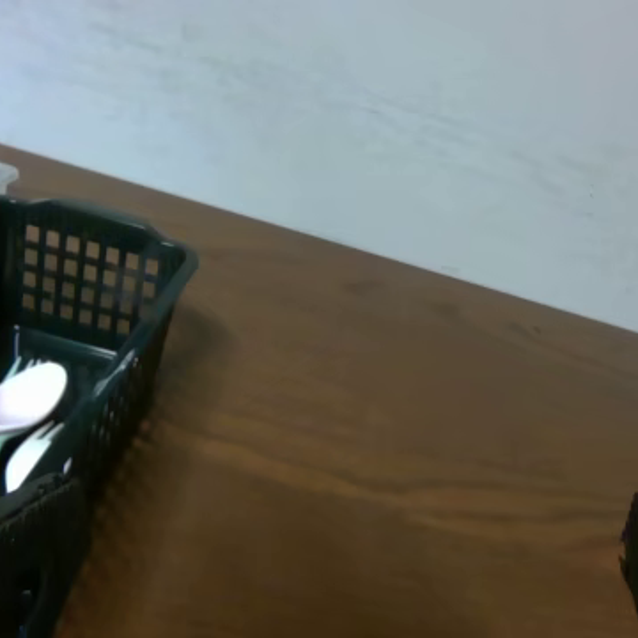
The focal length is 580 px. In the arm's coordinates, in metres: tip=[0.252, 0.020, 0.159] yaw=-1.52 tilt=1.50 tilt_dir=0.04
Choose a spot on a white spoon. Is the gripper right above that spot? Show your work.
White spoon: pixel (11, 408)
Where the gripper would land: below the image
Gap right in the image ≈ -0.144 m
Gap up in the image ≈ 0.160 m
Image right, in the arm's axes = (cos(yaw), sin(yaw)) = (cos(-1.52), sin(-1.52)) = (0.051, -0.999)
Image up, in the arm's axes = (-sin(yaw), cos(yaw)) = (0.999, 0.051)
Move = gap right × image right + gap up × image up = -0.144 × (0.051, -0.999) + 0.160 × (0.999, 0.051) = (0.152, 0.152) m
Target = tip + move = (0.252, 0.020) + (0.152, 0.152) = (0.404, 0.172) m
Distance to move = √(0.152² + 0.152²) = 0.215 m
Lined up (within 0.02 m)? 0.215 ≥ 0.02, so no
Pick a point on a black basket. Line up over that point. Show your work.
Black basket: pixel (43, 280)
Where the gripper would land: below the image
Gap right in the image ≈ -0.167 m
Gap up in the image ≈ 0.244 m
Image right, in the arm's axes = (cos(yaw), sin(yaw)) = (cos(-1.52), sin(-1.52)) = (0.051, -0.999)
Image up, in the arm's axes = (-sin(yaw), cos(yaw)) = (0.999, 0.051)
Move = gap right × image right + gap up × image up = -0.167 × (0.051, -0.999) + 0.244 × (0.999, 0.051) = (0.235, 0.179) m
Target = tip + move = (0.252, 0.020) + (0.235, 0.179) = (0.487, 0.199) m
Distance to move = √(0.235² + 0.179²) = 0.295 m
Lined up before moving (within 0.02 m)? 0.295 ≥ 0.02, so no
